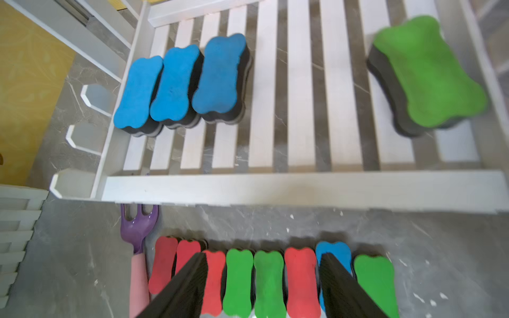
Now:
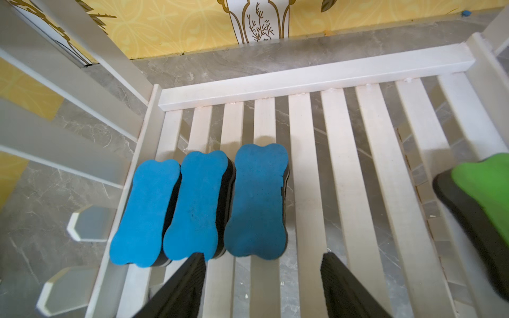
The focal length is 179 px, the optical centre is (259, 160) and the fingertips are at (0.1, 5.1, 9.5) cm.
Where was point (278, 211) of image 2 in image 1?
[233, 80]
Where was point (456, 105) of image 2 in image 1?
out of view
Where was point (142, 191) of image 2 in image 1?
[135, 79]
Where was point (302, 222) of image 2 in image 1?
[258, 98]
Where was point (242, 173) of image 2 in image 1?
[209, 58]
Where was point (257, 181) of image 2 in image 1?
[220, 61]
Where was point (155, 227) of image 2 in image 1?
[144, 102]
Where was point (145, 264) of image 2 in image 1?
[138, 124]
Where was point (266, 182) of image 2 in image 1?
[226, 62]
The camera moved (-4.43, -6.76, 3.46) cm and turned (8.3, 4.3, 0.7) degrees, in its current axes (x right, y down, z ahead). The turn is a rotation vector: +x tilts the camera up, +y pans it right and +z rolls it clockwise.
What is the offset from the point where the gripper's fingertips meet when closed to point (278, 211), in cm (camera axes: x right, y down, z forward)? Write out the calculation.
Same point in image 1: (233, 80)
Lens distortion: small, but non-square pixels can throw off triangulation
Depth ≈ 11.2 cm
Right of the camera ≈ 1.2 cm
Down from the camera ≈ 3.0 cm
Offset = (right, down, depth) - fingertips = (1.2, 3.0, 11.2) - (0.1, 5.1, 9.5) = (1.1, -2.1, 1.7) cm
Between the fingers? no
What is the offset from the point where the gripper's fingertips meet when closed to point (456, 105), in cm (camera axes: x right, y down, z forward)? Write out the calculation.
Same point in image 1: out of view, so can't triangulate
Depth ≈ 13.9 cm
Right of the camera ≈ 15.3 cm
Down from the camera ≈ -4.0 cm
Offset = (right, down, depth) - fingertips = (15.3, -4.0, 13.9) - (0.1, 5.1, 9.5) = (15.2, -9.1, 4.4) cm
Between the fingers? no
